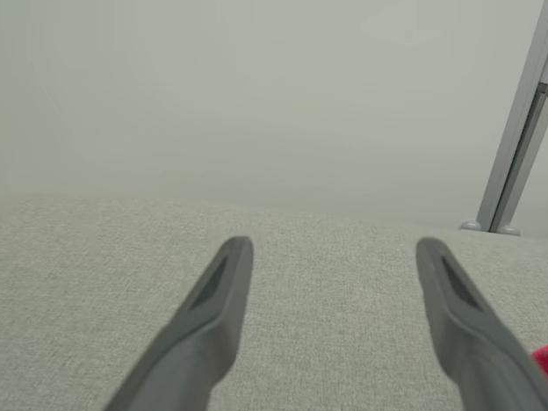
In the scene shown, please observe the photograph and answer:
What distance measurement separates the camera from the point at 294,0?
62.9 cm

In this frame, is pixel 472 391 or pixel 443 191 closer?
pixel 472 391

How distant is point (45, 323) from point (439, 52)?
0.587 meters

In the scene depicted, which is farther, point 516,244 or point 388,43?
point 388,43

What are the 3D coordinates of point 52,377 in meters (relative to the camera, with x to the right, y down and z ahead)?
(-0.118, 0.093, 0.250)

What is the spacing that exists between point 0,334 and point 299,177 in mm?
526

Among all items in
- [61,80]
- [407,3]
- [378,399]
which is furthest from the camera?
[61,80]

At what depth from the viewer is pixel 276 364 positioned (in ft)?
0.832

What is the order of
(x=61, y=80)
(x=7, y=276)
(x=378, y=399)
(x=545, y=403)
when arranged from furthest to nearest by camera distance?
(x=61, y=80)
(x=7, y=276)
(x=378, y=399)
(x=545, y=403)

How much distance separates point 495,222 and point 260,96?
460mm

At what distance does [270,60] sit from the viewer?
673mm

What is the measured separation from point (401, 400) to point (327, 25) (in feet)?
1.806

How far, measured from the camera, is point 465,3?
1.909ft

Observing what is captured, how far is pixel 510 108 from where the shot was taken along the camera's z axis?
62.8 cm

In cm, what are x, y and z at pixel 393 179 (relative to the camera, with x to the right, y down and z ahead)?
(20.3, -4.5, 71.4)

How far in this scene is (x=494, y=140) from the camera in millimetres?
652

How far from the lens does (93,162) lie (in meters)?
0.815

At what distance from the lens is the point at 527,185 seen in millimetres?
676

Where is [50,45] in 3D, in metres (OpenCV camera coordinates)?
(-0.341, -0.248, 0.733)

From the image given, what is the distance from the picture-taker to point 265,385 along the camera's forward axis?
0.241 meters

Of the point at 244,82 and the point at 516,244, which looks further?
the point at 244,82

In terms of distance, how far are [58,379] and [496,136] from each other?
65.1 centimetres

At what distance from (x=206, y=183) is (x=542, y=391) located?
0.749 metres
